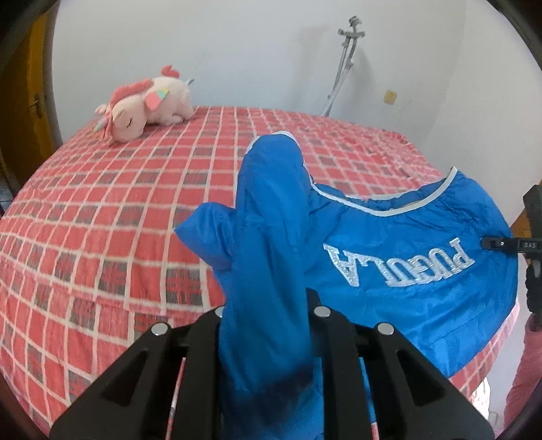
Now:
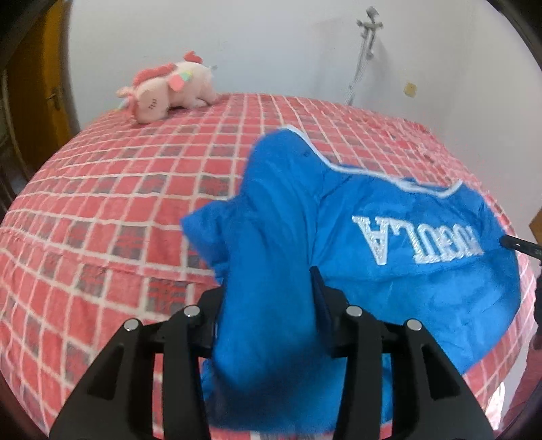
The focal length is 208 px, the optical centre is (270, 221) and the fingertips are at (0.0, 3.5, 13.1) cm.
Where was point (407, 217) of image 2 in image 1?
[374, 251]
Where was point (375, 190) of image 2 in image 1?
[345, 221]
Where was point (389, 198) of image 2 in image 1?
[358, 229]
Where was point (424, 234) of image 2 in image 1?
[394, 266]
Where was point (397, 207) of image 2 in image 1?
[365, 240]
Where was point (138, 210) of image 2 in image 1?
[118, 244]
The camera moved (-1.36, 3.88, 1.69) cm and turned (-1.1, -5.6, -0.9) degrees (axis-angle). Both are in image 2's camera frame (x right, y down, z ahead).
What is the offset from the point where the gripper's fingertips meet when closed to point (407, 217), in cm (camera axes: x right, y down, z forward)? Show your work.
Match in image 1: (374, 251)
Lens distortion: too large to triangulate
Depth by eye ≈ 19.6 cm
Right of the camera ≈ 15.2 cm
Down from the camera ≈ -0.4 cm
Offset = (right, down, depth) - fingertips = (15.2, -0.4, 19.6) - (0.0, 3.5, 13.1) = (15.2, -3.9, 6.5) cm
Would the fingertips close on that exact spot? no
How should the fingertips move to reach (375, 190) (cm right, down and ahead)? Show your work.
Match in image 1: (345, 221)
Lens distortion: too large to triangulate
Depth by eye ≈ 21.0 cm
Right of the camera ≈ 11.7 cm
Down from the camera ≈ -3.5 cm
Offset = (right, down, depth) - fingertips = (11.7, -3.5, 21.0) - (0.0, 3.5, 13.1) = (11.7, -7.0, 7.9) cm
Would the fingertips close on that exact spot? no
